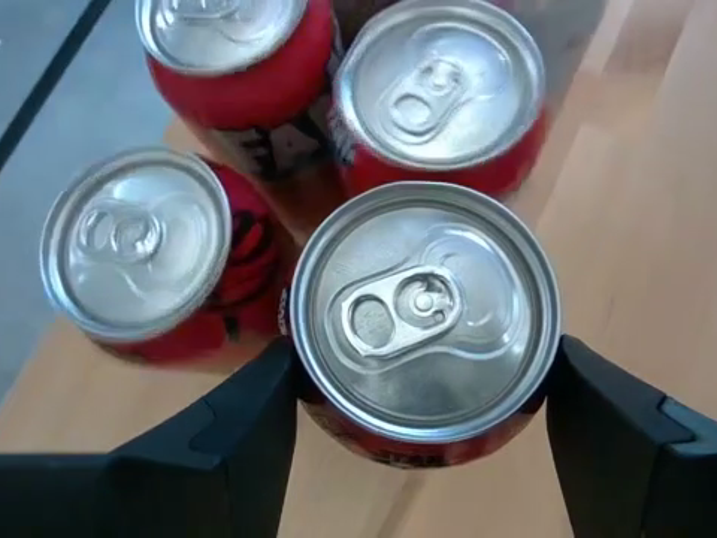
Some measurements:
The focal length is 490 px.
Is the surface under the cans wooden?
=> Yes, it looks like light wood.
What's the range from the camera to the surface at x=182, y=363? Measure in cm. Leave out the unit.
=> 14.1
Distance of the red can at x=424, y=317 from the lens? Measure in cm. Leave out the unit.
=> 9.6
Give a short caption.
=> Gripper grasping a red can
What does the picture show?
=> A dark gripper holds a red drink can above a light wooden surface, with other red cans standing nearby.
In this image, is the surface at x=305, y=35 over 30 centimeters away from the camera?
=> no
